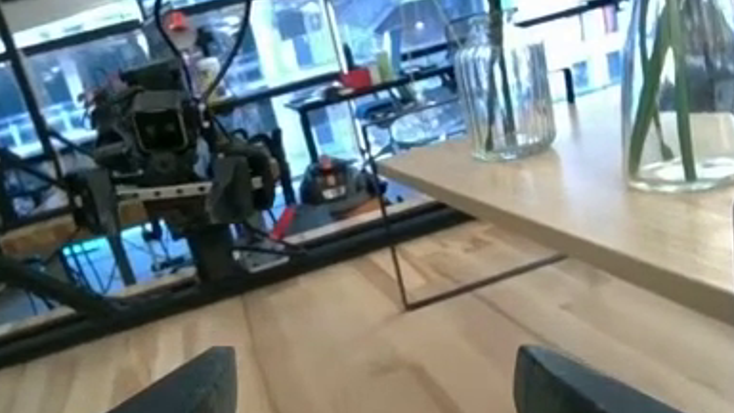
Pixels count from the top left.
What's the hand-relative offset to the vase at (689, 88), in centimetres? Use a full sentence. The gripper-frame move from the fingertips to the vase at (689, 88) is 14.8 cm to the right, 3.6 cm up and 19.1 cm forward.
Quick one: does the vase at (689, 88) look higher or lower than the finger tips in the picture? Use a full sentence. The vase at (689, 88) is higher in the picture.
